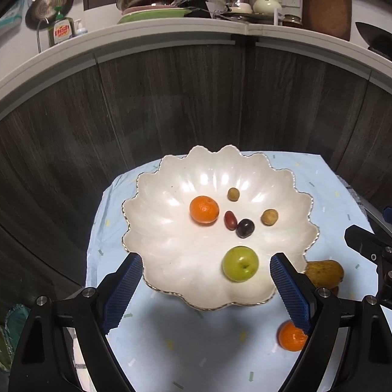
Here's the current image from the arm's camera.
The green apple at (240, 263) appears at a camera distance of 8.5 in.
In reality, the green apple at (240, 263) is 1.9 in wide.
